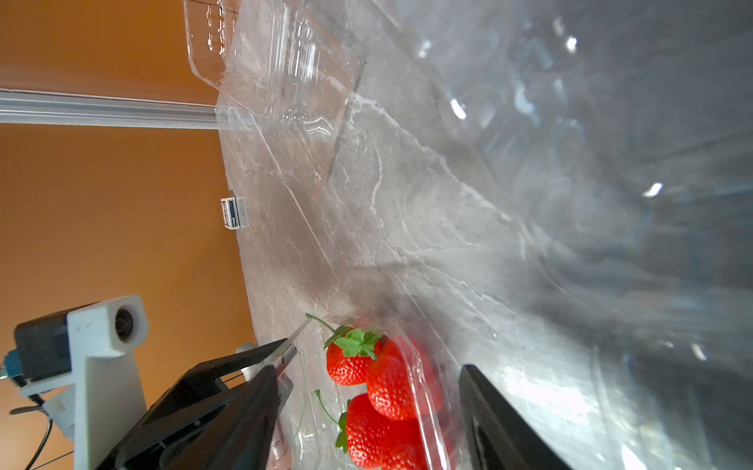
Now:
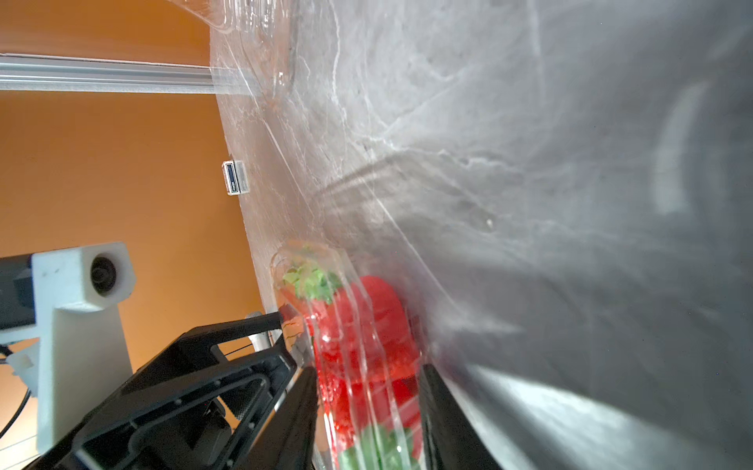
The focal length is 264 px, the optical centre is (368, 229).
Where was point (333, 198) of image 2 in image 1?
[364, 276]
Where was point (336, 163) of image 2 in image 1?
[369, 252]
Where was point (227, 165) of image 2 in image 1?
[229, 201]
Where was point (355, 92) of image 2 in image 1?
[393, 215]
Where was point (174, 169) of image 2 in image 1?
[172, 202]
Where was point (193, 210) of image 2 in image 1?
[189, 241]
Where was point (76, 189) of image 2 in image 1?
[72, 221]
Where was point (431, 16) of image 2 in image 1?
[458, 204]
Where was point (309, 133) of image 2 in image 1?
[342, 220]
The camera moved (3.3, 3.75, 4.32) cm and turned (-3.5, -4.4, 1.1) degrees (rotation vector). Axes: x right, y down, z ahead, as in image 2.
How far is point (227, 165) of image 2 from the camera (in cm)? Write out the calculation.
Same point in image 1: (229, 201)
Lens distortion: small
Corrected for the turn = (229, 201) rotated by (3.5, 4.4, -1.1) degrees = (252, 188)
Parallax in x = 252 - 227 = 25 px
Pixels from centre = 252 - 368 = -116 px
Depth = (focal length × move right - pixels from centre × move ahead) / parallax = (264 × 3.3 - (-116) × 4.32) / 25 = (871.2 - (-501.12)) / 25 = 1372.32 / 25 = 54.9 cm
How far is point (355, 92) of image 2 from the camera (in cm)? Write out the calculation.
Same point in image 1: (393, 215)
Lens distortion: small, but non-square pixels can throw off triangulation
Depth by eye ≈ 11.5 cm
